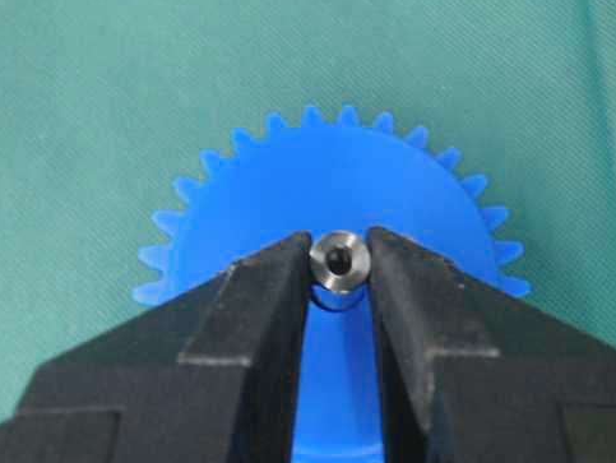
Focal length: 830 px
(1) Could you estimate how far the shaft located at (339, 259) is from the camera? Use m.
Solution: ~0.160m.
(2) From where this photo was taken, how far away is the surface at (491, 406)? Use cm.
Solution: ~7.9cm.
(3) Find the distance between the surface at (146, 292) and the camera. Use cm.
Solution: ~19.1cm.
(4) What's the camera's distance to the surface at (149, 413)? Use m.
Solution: ~0.078m.
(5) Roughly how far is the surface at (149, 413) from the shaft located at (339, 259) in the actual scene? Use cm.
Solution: ~8.6cm.
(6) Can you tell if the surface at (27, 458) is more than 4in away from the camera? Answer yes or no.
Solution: No.
